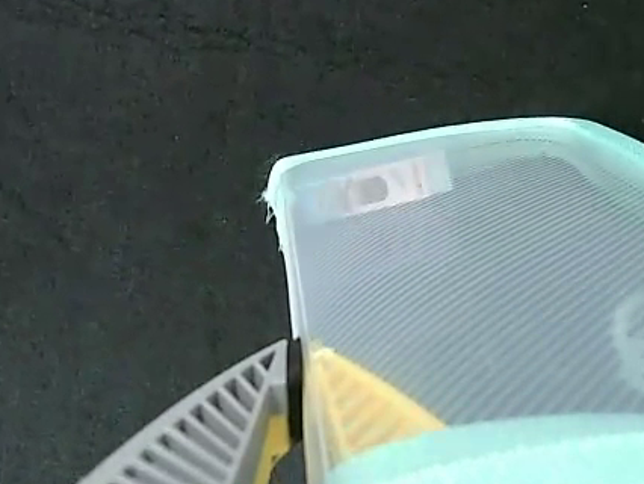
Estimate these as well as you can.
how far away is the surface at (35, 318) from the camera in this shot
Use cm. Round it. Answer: 27 centimeters
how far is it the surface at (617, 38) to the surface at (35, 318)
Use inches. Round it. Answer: 10 inches
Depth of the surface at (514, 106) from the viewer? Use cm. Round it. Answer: 26 centimeters
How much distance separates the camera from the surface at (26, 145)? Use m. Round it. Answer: 0.27 meters
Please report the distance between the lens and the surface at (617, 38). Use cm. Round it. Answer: 26 centimeters
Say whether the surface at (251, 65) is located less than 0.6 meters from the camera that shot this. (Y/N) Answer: Y
